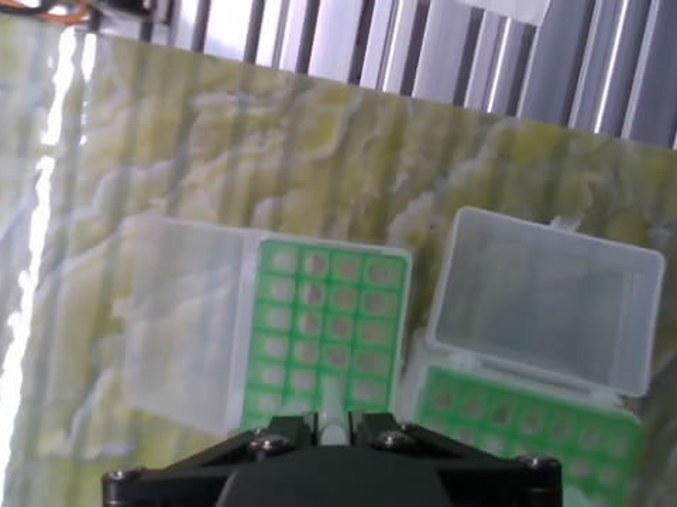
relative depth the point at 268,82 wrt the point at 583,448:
11.8cm
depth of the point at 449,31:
46.9cm
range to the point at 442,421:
35.9cm
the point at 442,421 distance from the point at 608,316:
19.1cm
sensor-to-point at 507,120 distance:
47.0cm
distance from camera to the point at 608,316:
47.6cm
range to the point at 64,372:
50.7cm
